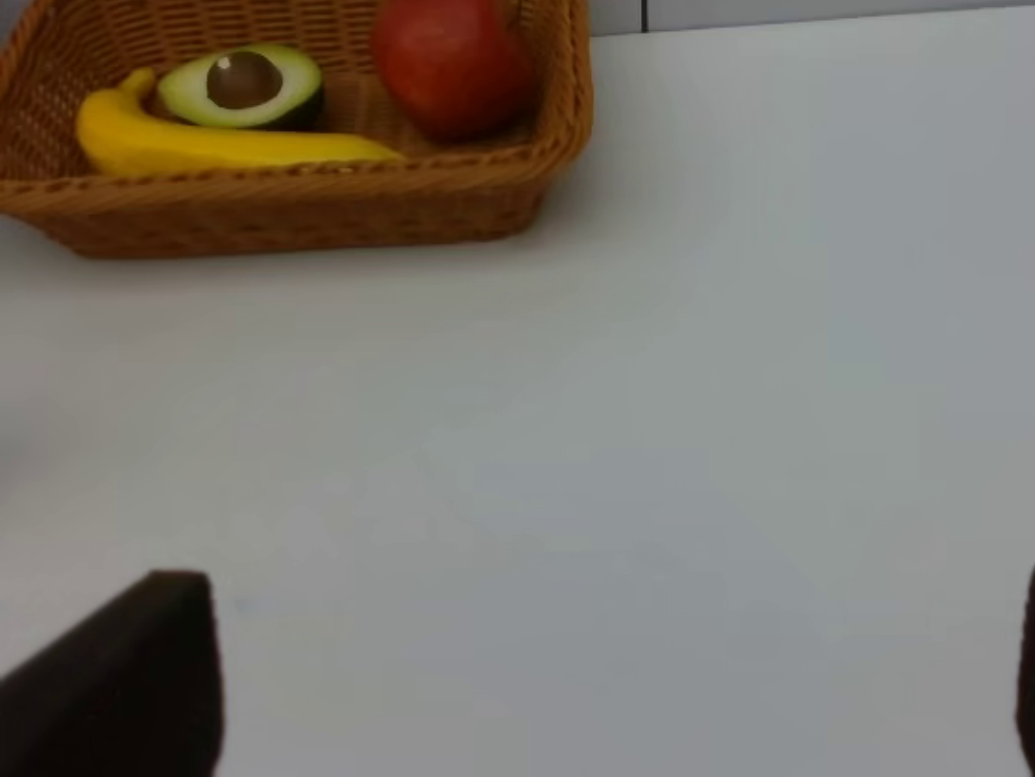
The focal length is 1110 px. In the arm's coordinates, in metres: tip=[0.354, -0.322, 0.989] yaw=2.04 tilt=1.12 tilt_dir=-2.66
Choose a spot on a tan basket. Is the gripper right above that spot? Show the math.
Tan basket: at (280, 213)
Where the gripper would land: below the picture
Offset right in the picture ≈ -0.148 m
Offset up in the picture ≈ 0.326 m
Picture right, in the arm's axes = (cos(yaw), sin(yaw)) = (cos(2.04), sin(2.04)) = (-0.452, 0.892)
Picture up, in the arm's axes = (-sin(yaw), cos(yaw)) = (-0.892, -0.452)
Move = offset right × picture right + offset up × picture up = -0.148 × (-0.452, 0.892) + 0.326 × (-0.892, -0.452) = (-0.224, -0.279) m
New position = tip + move = (0.354, -0.322) + (-0.224, -0.279) = (0.130, -0.601) m
Length of the move = √((-0.224)² + (-0.279)²) = 0.358 m
Lined up (within 0.02 m)? 0.358 ≥ 0.02, so no
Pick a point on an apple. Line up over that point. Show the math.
Apple: at (453, 54)
Where the gripper would land: below the picture
Offset right in the picture ≈ -0.071 m
Offset up in the picture ≈ 0.399 m
Picture right, in the arm's axes = (cos(yaw), sin(yaw)) = (cos(2.04), sin(2.04)) = (-0.452, 0.892)
Picture up, in the arm's axes = (-sin(yaw), cos(yaw)) = (-0.892, -0.452)
Move = offset right × picture right + offset up × picture up = -0.071 × (-0.452, 0.892) + 0.399 × (-0.892, -0.452) = (-0.324, -0.244) m
New position = tip + move = (0.354, -0.322) + (-0.324, -0.244) = (0.030, -0.566) m
Length of the move = √((-0.324)² + (-0.244)²) = 0.406 m
Lined up already (within 0.02 m)? 0.406 ≥ 0.02, so no
